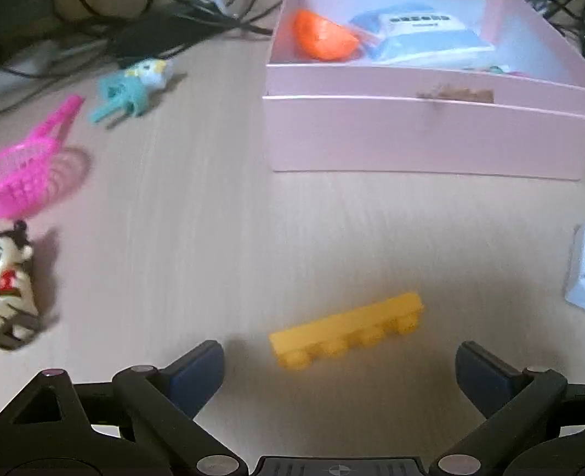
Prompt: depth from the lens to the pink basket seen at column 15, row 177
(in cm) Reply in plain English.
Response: That's 19.7 centimeters.

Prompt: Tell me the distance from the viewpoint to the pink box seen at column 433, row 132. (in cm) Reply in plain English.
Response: The depth is 20.1 centimeters.

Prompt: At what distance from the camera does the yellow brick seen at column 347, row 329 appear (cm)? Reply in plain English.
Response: Maybe 15.6 centimeters.

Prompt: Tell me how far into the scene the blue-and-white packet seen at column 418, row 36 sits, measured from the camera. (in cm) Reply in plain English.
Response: Close to 24.9 centimeters.

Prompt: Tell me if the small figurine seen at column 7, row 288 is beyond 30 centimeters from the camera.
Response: No.

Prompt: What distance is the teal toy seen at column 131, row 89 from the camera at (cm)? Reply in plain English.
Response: 26.6 centimeters.

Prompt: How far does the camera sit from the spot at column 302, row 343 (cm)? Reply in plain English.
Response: The depth is 15.3 centimeters.

